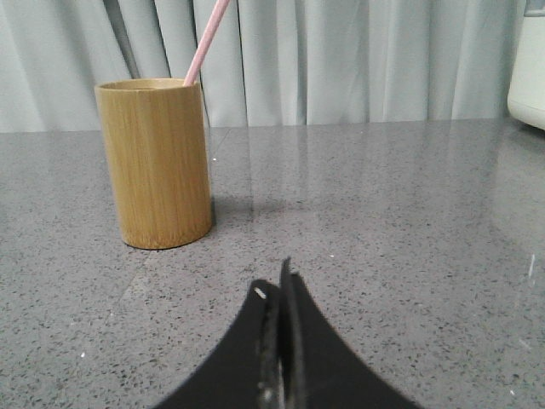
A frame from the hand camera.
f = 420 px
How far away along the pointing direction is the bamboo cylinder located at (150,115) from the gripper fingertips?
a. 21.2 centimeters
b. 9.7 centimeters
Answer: a
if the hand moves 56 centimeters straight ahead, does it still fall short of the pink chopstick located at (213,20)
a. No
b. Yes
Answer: a
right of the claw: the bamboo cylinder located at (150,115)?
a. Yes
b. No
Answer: b
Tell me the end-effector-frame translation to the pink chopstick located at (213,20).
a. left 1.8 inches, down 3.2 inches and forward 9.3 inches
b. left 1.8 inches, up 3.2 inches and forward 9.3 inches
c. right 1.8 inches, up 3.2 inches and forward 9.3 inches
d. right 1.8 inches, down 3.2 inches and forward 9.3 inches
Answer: b
